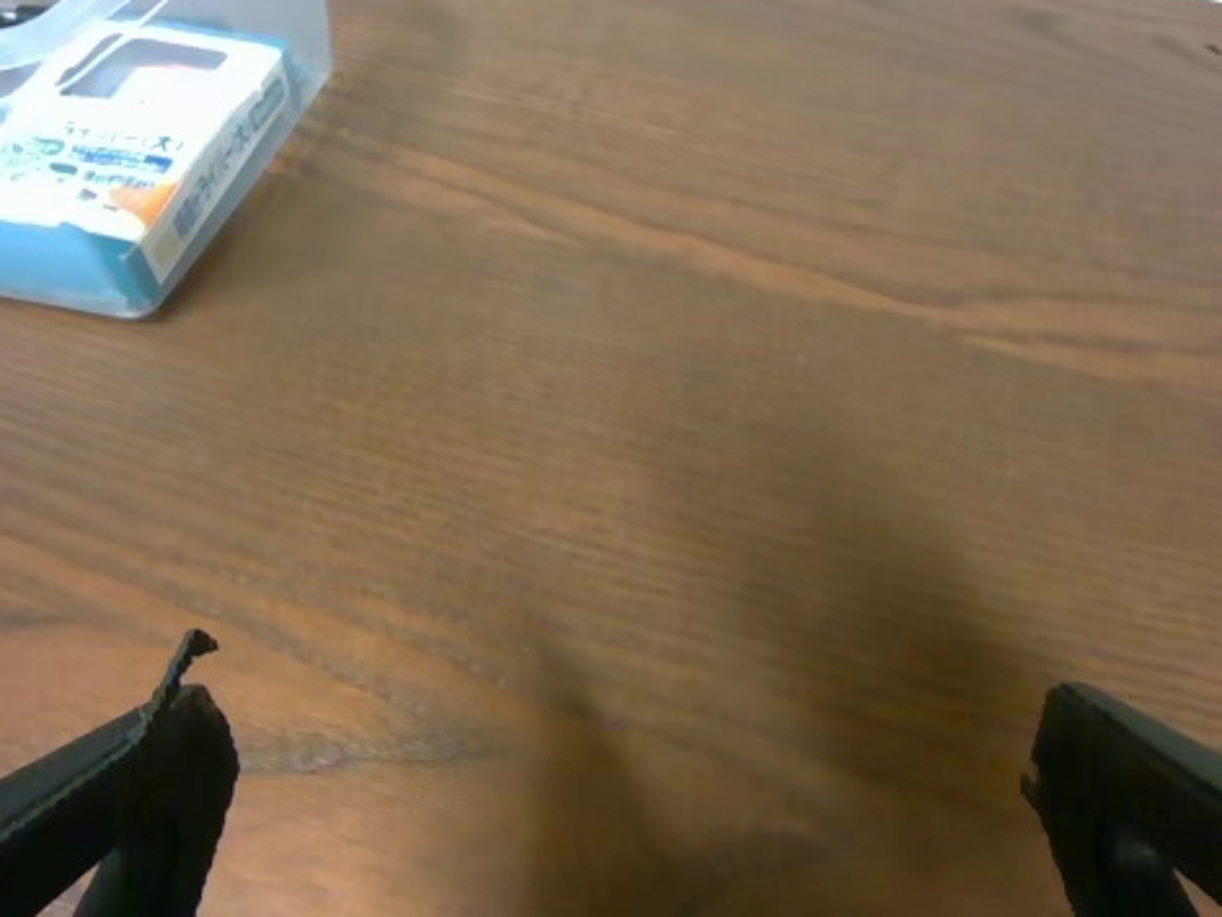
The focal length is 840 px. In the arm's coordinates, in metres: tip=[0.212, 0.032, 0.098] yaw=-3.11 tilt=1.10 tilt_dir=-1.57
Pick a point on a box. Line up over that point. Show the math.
Box: pixel (104, 143)
Where the gripper would land: below the image
Offset right in the image ≈ -0.171 m
Offset up in the image ≈ 0.219 m
Image right, in the arm's axes = (cos(yaw), sin(yaw)) = (cos(-3.11), sin(-3.11)) = (-1.000, -0.032)
Image up, in the arm's axes = (-sin(yaw), cos(yaw)) = (0.032, -1.000)
Move = offset right × image right + offset up × image up = -0.171 × (-1.000, -0.032) + 0.219 × (0.032, -1.000) = (0.178, -0.214) m
Target = tip + move = (0.212, 0.032) + (0.178, -0.214) = (0.390, -0.182) m
Distance to move = √(0.178² + (-0.214)²) = 0.278 m
Already lined up (within 0.02 m)? 0.278 ≥ 0.02, so no
